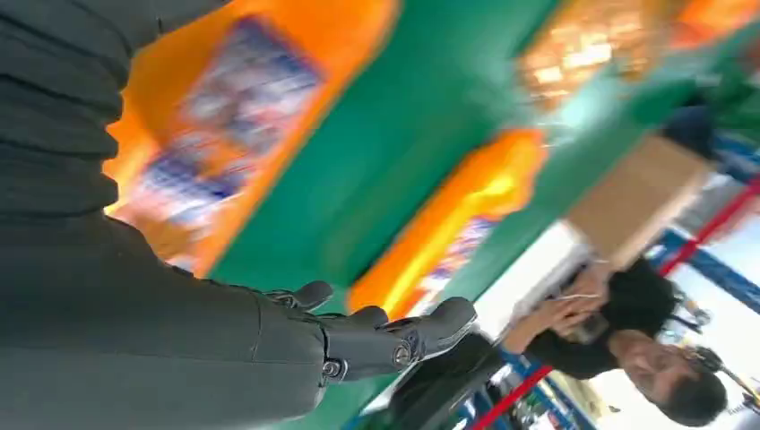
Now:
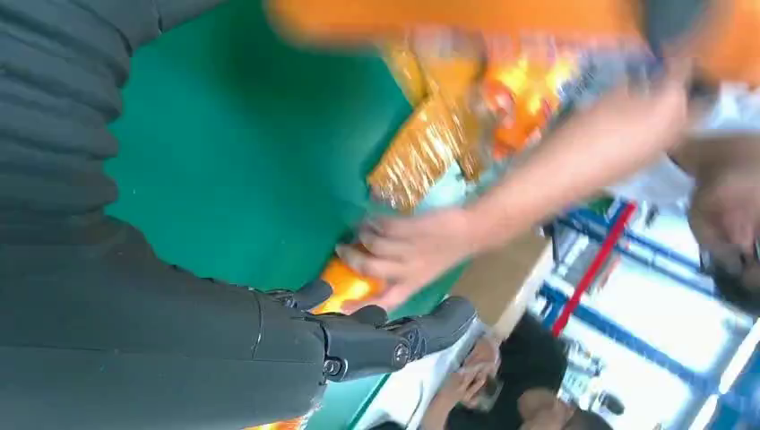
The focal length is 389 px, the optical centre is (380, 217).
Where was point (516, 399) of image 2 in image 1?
[609, 336]
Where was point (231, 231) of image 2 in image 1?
[367, 104]
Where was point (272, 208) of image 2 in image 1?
[411, 82]
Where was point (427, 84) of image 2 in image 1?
out of view
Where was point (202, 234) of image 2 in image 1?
[339, 103]
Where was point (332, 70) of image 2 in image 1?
out of view
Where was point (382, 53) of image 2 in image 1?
out of view
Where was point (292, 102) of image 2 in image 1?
out of view
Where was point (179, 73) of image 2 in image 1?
out of view
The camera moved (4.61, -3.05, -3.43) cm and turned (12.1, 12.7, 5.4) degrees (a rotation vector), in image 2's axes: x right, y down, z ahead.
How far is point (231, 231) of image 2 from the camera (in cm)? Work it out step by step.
Match in image 1: (367, 104)
Lens distortion: small
With the camera's turn undone = (367, 104) rotated by (-12.1, -12.7, -5.4) degrees = (274, 193)
Shift in x = 274 − 231 = 43 px
Pixels from centre = 274 − 380 = -106 px
Depth = (focal length × move right − pixels from centre × move ahead) / shift = (389 × 4.61 − (-106) × (-3.43)) / 43 = (1793.29 − 363.58) / 43 = 1429.71 / 43 = 33.2 cm
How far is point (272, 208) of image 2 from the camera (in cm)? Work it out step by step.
Match in image 1: (411, 82)
Lens distortion: small
With the camera's turn undone = (411, 82) rotated by (-12.1, -12.7, -5.4) degrees = (316, 170)
Shift in x = 316 − 272 = 44 px
Pixels from centre = 316 − 380 = -64 px
Depth = (focal length × move right − pixels from centre × move ahead) / shift = (389 × 4.61 − (-64) × (-3.43)) / 44 = (1793.29 − 219.52) / 44 = 1573.77 / 44 = 35.8 cm
